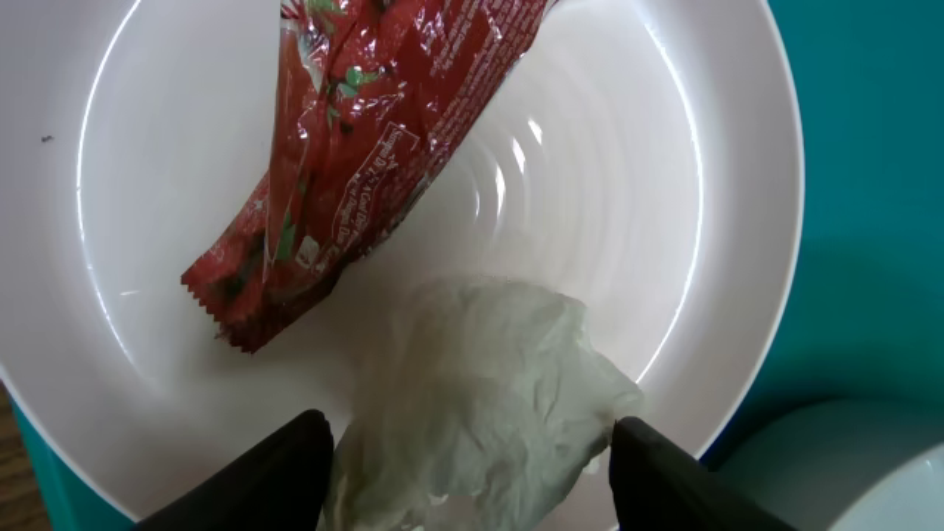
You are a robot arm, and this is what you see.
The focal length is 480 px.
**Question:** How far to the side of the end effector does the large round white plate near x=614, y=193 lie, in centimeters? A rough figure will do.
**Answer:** That's 4 cm right.

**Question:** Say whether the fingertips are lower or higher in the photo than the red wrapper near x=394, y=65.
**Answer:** In the photo, the fingertips appear lower than the red wrapper near x=394, y=65.

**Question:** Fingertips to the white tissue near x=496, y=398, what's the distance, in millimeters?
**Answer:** Something like 16 mm.

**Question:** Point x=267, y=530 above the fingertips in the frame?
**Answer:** No.

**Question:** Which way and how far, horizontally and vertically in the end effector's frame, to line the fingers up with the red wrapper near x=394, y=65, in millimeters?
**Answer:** You'd move 15 mm left and 66 mm up.

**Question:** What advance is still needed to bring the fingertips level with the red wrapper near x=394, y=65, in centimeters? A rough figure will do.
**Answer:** The red wrapper near x=394, y=65 is 3 cm ahead.

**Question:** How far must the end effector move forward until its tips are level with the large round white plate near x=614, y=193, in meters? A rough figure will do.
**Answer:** About 0.05 m, forward only.

